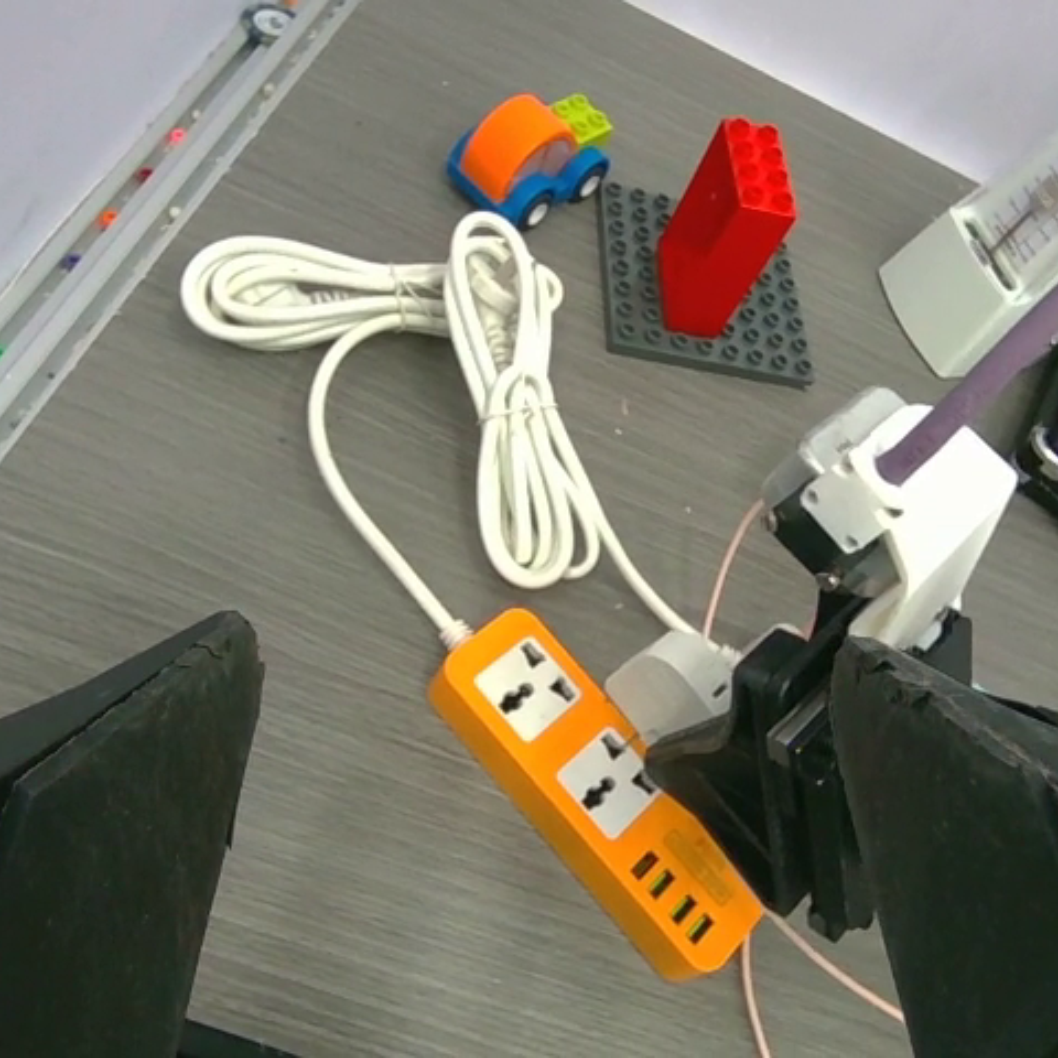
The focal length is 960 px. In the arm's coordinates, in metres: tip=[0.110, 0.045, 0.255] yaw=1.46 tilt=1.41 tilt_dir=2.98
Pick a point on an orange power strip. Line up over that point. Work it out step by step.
Orange power strip: pixel (543, 728)
Spot straight below the gripper: (345, 901)
Gap right in the image ≈ 0.067 m
Gap up in the image ≈ 0.064 m
Image right, in the arm's axes = (cos(yaw), sin(yaw)) = (cos(1.46), sin(1.46)) = (0.111, 0.994)
Image up, in the arm's axes = (-sin(yaw), cos(yaw)) = (-0.994, 0.111)
Move = gap right × image right + gap up × image up = 0.067 × (0.111, 0.994) + 0.064 × (-0.994, 0.111) = (-0.056, 0.074) m
Goal = tip + move = (0.110, 0.045) + (-0.056, 0.074) = (0.054, 0.119) m
Length of the move = √((-0.056)² + 0.074²) = 0.093 m
Already lined up (within 0.02 m)? 0.093 ≥ 0.02, so no
